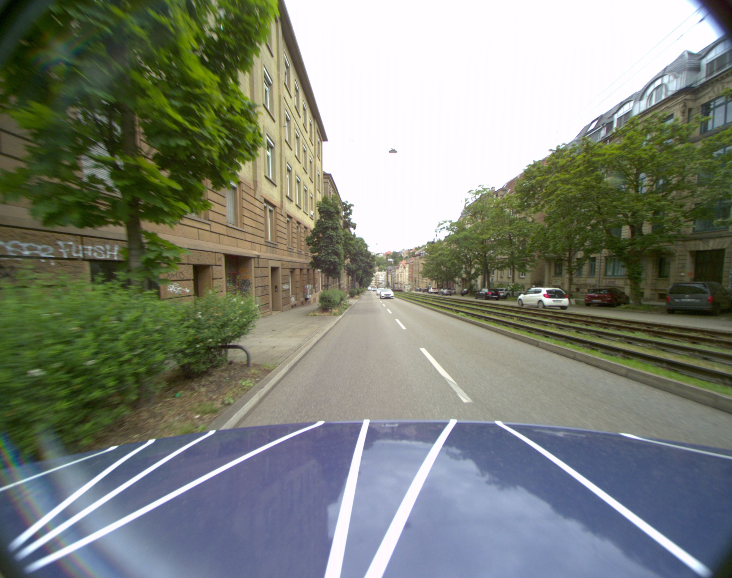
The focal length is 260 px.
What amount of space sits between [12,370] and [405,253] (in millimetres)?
41629

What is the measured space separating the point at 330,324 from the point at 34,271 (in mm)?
7898

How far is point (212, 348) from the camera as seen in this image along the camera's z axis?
322cm

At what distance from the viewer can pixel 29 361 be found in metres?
1.52

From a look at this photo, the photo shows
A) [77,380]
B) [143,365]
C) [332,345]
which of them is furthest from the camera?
[332,345]

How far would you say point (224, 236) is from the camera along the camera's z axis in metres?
9.28

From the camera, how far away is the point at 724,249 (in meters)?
16.8

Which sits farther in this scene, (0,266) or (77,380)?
(0,266)

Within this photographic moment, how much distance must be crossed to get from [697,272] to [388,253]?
59.9 meters

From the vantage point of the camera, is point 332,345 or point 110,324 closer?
point 110,324

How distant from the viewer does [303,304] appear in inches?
781

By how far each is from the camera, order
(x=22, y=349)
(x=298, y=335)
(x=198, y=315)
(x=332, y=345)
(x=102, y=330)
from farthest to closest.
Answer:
(x=298, y=335) > (x=332, y=345) > (x=198, y=315) > (x=102, y=330) > (x=22, y=349)

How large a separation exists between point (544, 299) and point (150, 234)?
19.6m

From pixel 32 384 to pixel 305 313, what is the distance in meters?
14.2

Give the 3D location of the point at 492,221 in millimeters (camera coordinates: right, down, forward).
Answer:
(15174, -8524, 31224)

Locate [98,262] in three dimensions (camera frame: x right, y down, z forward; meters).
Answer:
(-5.10, -0.56, 4.87)

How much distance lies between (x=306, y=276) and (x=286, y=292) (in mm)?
4889

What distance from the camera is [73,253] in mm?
4462

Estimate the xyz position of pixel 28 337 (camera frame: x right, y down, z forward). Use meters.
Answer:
(-2.13, 0.29, 1.62)

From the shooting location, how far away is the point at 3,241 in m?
3.60

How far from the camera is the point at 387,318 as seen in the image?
12099mm

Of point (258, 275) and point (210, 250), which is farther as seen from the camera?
point (258, 275)

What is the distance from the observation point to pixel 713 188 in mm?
12671
